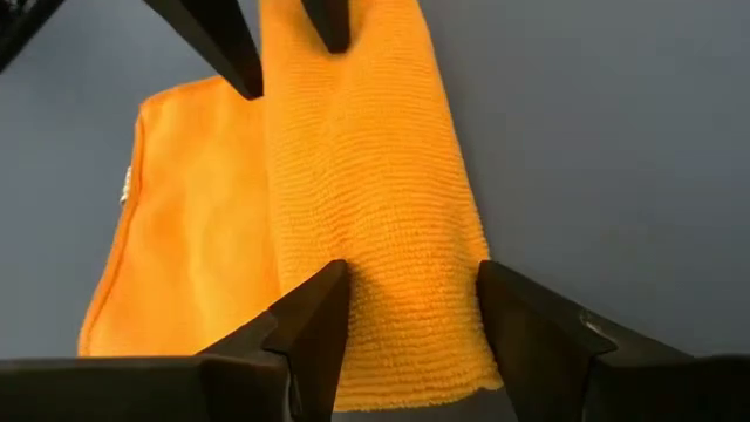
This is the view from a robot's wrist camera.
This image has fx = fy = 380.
Which vertical image direction gets the gripper out of the way of the roll? down
With respect to the camera, is the roll moved farther or closer when it's brought to the small white tag? farther
The small white tag is where the roll has to end up. Which way does it move, left or right? left
